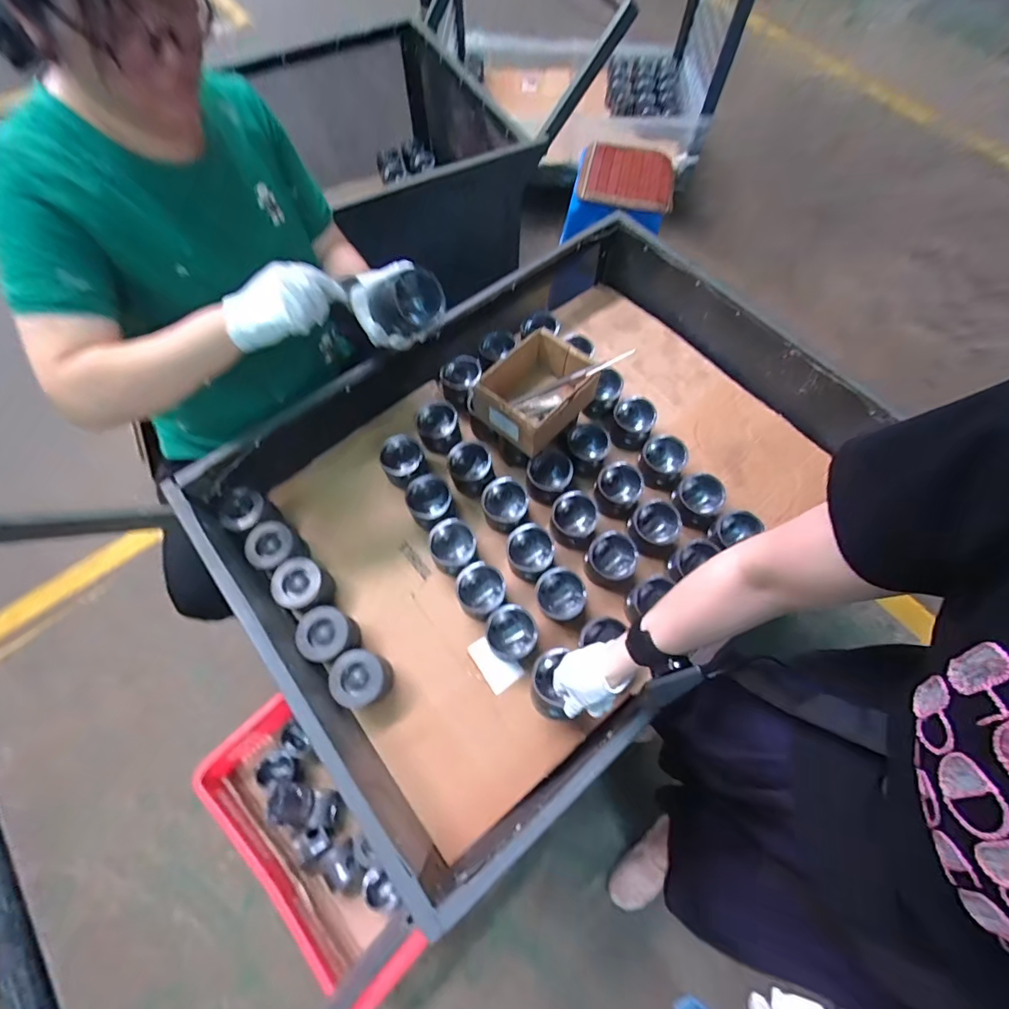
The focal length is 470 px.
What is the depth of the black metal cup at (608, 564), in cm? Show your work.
Opposite edges: (612, 530), (612, 590)
Physical span: about 10.9 cm
Span in the image = 590 - 530 = 60 px
Distance = focal length * physical span / span in the image = 470 * 10.9 / 60 = 85.4 cm
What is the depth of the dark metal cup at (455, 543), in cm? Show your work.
Opposite edges: (435, 525), (468, 565)
Physical span: about 9.6 cm
Span in the image = sqrt((468 - 435)^2 + (565 - 525)^2) = 52 px
Distance = focal length * physical span / span in the image = 470 * 9.6 / 52 = 86.8 cm
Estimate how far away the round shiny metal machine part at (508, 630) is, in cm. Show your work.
Opposite edges: (511, 604), (511, 663)
Physical span: about 10.2 cm
Span in the image = 663 - 604 = 59 px
Distance = focal length * physical span / span in the image = 470 * 10.2 / 59 = 81.3 cm
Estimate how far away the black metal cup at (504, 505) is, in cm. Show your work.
Opposite edges: (505, 476), (505, 534)
Physical span: about 11.0 cm
Span in the image = 534 - 476 = 58 px
Distance = focal length * physical span / span in the image = 470 * 11.0 / 58 = 89.1 cm
